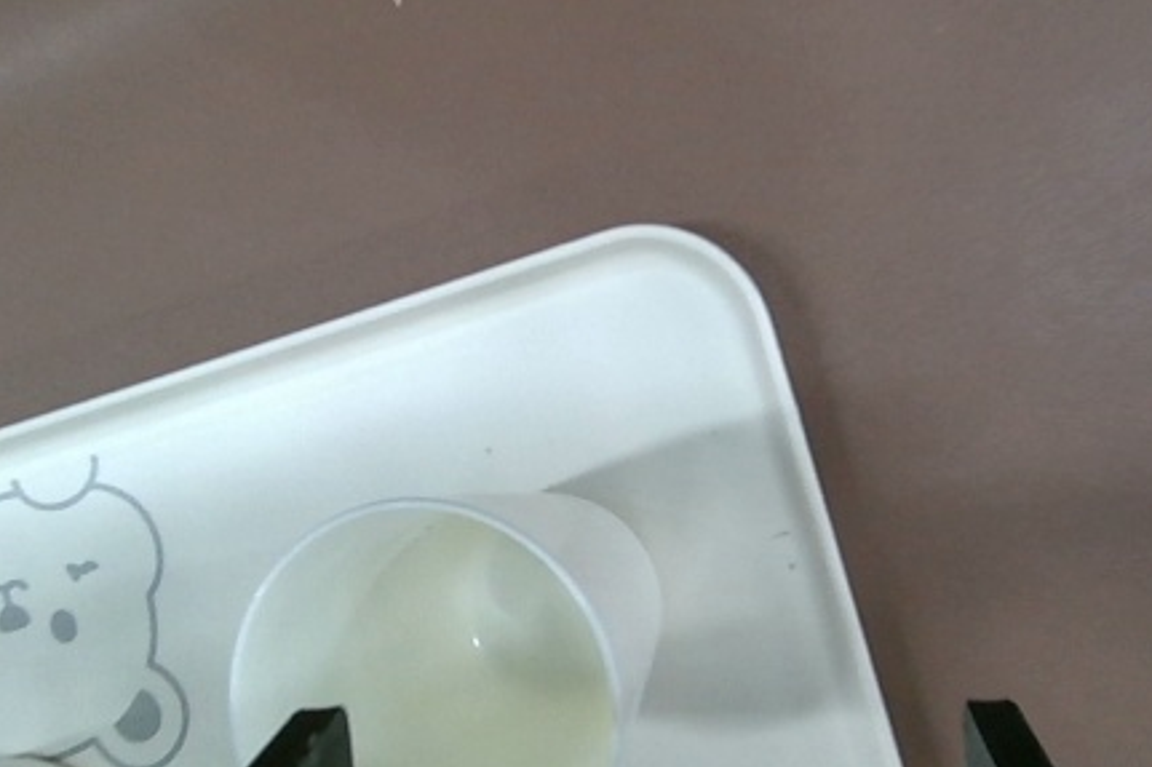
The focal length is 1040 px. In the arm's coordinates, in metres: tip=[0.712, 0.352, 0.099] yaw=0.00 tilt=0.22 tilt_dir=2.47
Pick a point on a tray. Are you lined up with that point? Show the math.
Tray: pixel (533, 370)
Spot straight below the gripper: (749, 587)
Offset right in the picture ≈ -0.056 m
Offset up in the picture ≈ 0.055 m
Picture right, in the arm's axes = (cos(yaw), sin(yaw)) = (cos(0.00), sin(0.00)) = (1.000, 0.000)
Picture up, in the arm's axes = (-sin(yaw), cos(yaw)) = (0.000, 1.000)
Move = offset right × picture right + offset up × picture up = -0.056 × (1.000, 0.000) + 0.055 × (0.000, 1.000) = (-0.056, 0.055) m
Target = tip + move = (0.712, 0.352) + (-0.056, 0.055) = (0.656, 0.407) m
Length of the move = √((-0.056)² + 0.055²) = 0.078 m
Lined up (within 0.02 m)? 0.078 ≥ 0.02, so no
